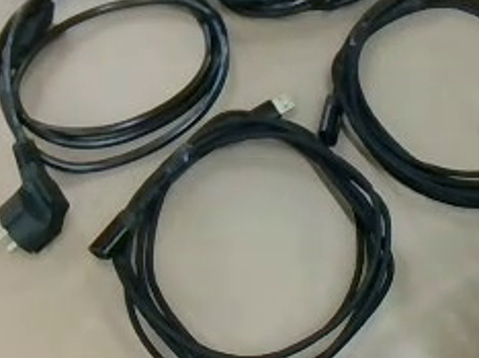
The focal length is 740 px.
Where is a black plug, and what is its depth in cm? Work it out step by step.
Location: (33, 215)
Endpoints: (23, 249), (44, 165)
Span in pixels = √((44 − 23)² + (249 − 165)²) = 87 px
Physical span ≈ 5.2 cm
Distance = focal length × physical span ÷ span in pixels = 740 × 5.2 ÷ 87 = 44.2 cm
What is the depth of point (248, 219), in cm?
45.3
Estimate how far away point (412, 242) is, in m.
0.448
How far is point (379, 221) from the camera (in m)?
0.424
